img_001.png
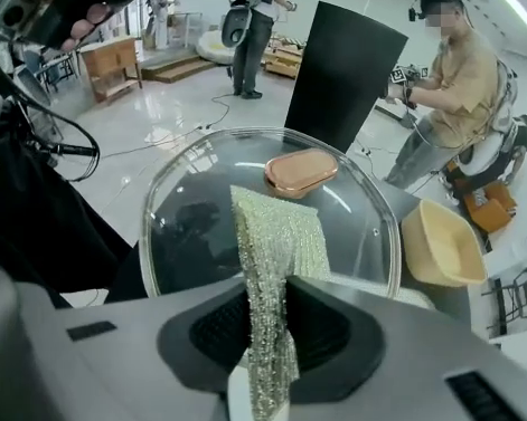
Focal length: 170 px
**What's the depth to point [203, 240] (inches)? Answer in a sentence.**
It's roughly 6.5 in from the lens.

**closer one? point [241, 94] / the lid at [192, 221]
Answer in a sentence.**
The closer one is the lid at [192, 221].

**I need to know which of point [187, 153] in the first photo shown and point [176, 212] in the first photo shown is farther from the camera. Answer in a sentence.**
That's point [187, 153] in the first photo shown.

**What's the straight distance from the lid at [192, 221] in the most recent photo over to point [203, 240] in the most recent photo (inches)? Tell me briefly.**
roughly 1.0 in

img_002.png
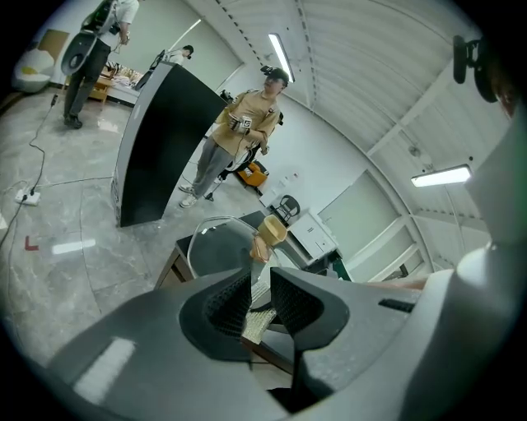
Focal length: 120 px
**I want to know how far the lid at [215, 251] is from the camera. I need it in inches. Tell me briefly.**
10.7 in or so.

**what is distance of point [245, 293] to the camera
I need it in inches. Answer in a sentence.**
The camera is 3.7 in from point [245, 293].

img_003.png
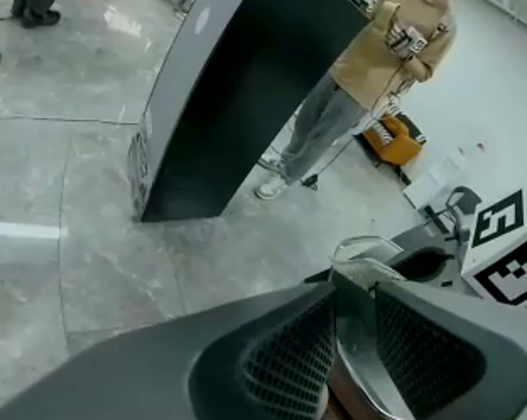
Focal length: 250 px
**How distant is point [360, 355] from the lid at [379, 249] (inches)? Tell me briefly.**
Looks like 8.4 in.

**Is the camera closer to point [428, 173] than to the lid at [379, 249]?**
No

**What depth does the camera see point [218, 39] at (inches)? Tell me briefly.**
21.6 in, roughly.

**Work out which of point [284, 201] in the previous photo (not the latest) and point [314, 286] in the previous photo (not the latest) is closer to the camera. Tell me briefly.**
Point [314, 286] in the previous photo (not the latest), I think.

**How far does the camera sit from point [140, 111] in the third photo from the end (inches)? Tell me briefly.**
Somewhere near 59.4 in.

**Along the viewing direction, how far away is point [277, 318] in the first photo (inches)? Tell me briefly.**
Maybe 3.9 in.

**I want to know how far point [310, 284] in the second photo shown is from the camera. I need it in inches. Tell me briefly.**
Maybe 2.8 in.

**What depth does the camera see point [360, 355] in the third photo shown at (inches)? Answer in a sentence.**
I'd estimate 10.7 in.

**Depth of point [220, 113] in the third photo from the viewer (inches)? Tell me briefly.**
About 29.4 in from the camera.

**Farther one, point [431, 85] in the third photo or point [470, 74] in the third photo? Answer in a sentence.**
Point [431, 85] in the third photo sits farther back.

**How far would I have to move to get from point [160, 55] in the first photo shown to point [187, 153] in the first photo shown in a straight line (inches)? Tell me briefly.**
159.6 in or so.

